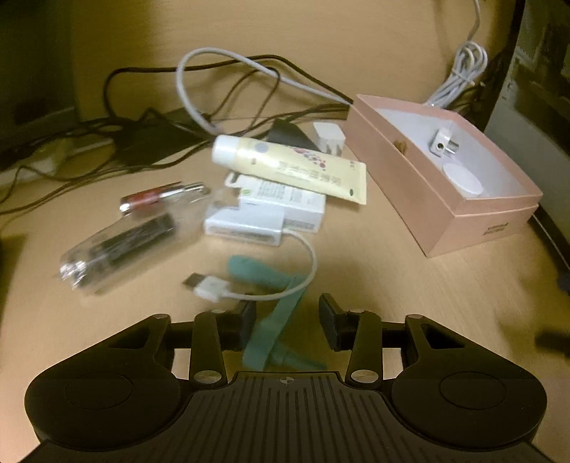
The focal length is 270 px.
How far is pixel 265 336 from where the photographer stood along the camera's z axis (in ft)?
0.484

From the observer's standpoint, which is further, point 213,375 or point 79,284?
point 79,284

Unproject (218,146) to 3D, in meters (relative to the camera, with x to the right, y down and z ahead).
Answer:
(-0.051, -0.069, 0.194)

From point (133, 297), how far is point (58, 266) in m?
0.088

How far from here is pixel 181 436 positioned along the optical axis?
1.56 inches

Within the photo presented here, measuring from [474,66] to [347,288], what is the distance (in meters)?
0.380

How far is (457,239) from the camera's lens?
0.200 meters

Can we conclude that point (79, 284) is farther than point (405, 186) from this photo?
No

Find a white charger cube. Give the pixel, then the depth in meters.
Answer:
[329, 137], 0.286 meters

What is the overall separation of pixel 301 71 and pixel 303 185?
7.29 inches

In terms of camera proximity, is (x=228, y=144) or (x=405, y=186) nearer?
(x=228, y=144)

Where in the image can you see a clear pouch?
[128,245]

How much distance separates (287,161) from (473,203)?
0.150 meters

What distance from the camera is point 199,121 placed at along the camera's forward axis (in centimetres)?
23.6

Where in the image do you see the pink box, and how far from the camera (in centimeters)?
(392,177), 23.8 centimeters

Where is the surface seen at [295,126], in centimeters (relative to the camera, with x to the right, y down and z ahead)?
(1.0, -10.8, 24.8)

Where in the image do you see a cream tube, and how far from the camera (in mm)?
(288, 167), 199 mm

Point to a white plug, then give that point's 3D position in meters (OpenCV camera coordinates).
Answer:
[444, 144], at (0.227, -0.131, 0.314)

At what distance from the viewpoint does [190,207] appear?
0.205 meters

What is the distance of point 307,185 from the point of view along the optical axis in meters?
0.206

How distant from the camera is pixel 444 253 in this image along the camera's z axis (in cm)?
21.1

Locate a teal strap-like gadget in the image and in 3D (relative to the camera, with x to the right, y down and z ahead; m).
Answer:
(274,285), at (-0.007, 0.032, 0.175)

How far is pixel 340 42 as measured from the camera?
27.4 centimetres
